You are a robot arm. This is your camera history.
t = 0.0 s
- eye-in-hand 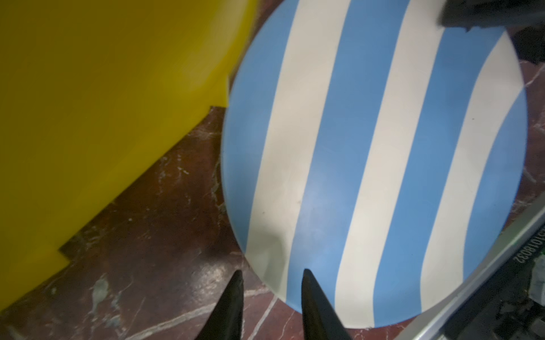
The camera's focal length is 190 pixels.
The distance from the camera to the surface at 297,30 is 9.9 cm.
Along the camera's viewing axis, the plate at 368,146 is 11.4 cm out.
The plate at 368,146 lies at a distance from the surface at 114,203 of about 14.4 cm.
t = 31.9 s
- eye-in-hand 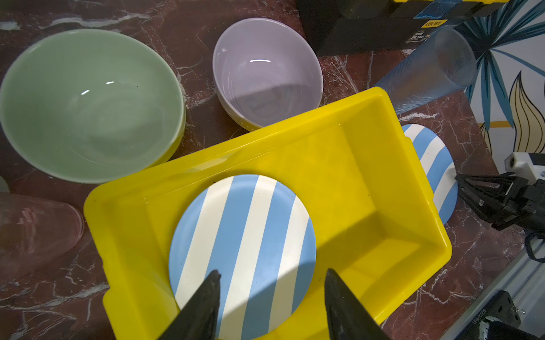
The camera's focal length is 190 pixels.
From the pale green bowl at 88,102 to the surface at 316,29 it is 35.2 cm.
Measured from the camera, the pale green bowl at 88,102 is 23.0 cm away.
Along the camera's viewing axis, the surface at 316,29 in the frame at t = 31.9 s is 33.3 cm out.
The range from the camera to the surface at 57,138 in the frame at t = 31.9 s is 20.3 cm.
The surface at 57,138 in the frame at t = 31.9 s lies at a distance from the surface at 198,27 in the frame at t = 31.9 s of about 24.0 cm.
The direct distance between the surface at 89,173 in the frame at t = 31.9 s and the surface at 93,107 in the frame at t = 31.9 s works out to 9.0 cm.
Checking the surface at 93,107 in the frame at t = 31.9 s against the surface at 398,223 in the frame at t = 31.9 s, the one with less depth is the surface at 93,107 in the frame at t = 31.9 s.
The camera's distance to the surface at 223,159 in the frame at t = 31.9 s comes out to 21.8 cm.
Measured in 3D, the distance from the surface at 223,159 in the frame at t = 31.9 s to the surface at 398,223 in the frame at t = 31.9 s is 29.9 cm.
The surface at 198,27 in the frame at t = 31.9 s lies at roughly 31.1 cm from the camera.
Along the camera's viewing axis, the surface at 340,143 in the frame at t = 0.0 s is 11.1 cm out.
